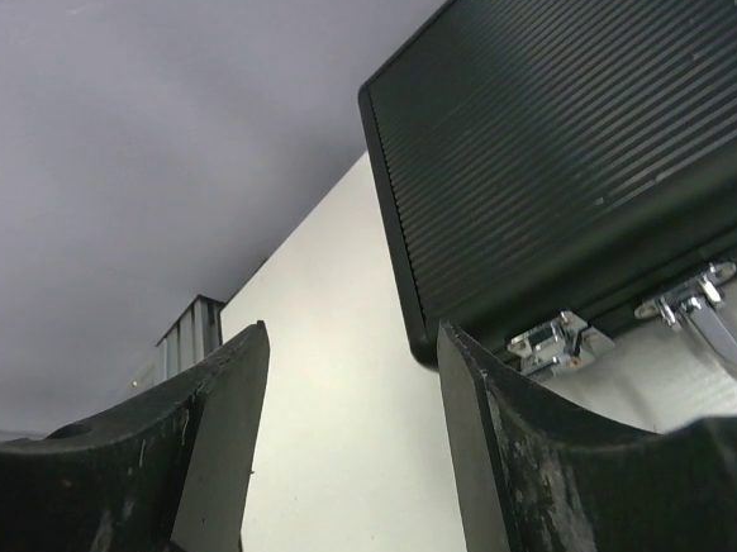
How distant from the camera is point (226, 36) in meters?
0.36

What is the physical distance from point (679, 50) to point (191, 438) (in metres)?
0.19

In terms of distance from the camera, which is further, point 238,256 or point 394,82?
point 238,256

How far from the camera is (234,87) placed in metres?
0.39

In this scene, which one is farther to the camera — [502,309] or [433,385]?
[433,385]

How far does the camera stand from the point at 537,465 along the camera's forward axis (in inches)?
2.39

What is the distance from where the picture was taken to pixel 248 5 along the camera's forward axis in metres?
0.35

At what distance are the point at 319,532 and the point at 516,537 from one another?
0.838 feet

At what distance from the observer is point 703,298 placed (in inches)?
6.50

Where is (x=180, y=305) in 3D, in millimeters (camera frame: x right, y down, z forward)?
(-204, 32, 540)

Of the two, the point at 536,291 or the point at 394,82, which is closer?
the point at 536,291

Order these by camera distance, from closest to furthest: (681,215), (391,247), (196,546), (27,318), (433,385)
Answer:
(196,546), (681,215), (391,247), (433,385), (27,318)

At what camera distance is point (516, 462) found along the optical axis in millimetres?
69

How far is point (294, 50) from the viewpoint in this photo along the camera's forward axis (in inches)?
15.11

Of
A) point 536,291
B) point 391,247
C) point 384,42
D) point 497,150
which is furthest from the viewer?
point 384,42

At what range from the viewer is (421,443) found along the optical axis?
0.26 m

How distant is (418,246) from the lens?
0.22 m

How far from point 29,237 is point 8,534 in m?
0.47

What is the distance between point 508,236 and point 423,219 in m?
0.05

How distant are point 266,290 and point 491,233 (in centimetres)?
28.3

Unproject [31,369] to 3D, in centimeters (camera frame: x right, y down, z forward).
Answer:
(-37.2, 10.2, 54.6)

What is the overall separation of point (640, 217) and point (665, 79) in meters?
0.05

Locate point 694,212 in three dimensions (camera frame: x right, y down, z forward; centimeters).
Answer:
(9.9, -1.9, 14.8)
